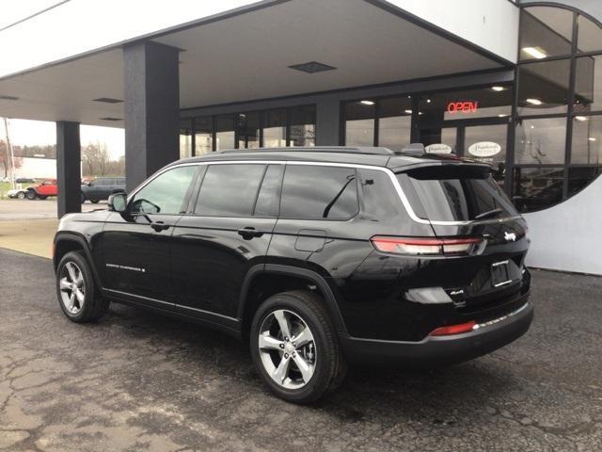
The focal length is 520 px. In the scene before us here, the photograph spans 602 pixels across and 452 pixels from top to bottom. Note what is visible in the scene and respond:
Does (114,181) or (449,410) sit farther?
(114,181)

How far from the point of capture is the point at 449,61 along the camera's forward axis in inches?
363

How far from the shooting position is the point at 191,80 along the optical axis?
11445mm

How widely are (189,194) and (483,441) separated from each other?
2962mm

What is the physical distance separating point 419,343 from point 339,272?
65 centimetres

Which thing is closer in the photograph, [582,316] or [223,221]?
[223,221]

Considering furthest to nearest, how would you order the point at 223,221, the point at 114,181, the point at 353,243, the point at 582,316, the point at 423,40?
1. the point at 114,181
2. the point at 423,40
3. the point at 582,316
4. the point at 223,221
5. the point at 353,243

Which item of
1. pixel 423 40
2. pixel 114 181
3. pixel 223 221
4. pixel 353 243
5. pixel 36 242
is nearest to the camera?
pixel 353 243

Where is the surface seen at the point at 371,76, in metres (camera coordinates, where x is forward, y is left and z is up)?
(10.62, -1.43, 3.03)

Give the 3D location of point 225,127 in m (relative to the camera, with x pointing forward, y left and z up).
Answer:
(15.59, 2.26, 2.93)

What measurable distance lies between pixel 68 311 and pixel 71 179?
47.3ft

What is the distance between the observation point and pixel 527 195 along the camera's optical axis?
9.39 meters

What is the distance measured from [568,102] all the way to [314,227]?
285 inches

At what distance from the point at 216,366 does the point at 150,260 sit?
1.13 m

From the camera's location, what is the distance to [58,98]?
14.1 metres

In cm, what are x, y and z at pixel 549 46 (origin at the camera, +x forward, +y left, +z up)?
(908, -432, 311)

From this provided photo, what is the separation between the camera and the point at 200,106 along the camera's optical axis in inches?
628

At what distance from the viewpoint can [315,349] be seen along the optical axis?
346cm

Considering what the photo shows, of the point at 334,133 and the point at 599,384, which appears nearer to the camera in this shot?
the point at 599,384

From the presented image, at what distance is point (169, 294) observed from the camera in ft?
14.8

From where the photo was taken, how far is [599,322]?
5.87m

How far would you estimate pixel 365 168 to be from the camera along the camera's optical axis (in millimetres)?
3516

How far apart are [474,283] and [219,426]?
185 centimetres
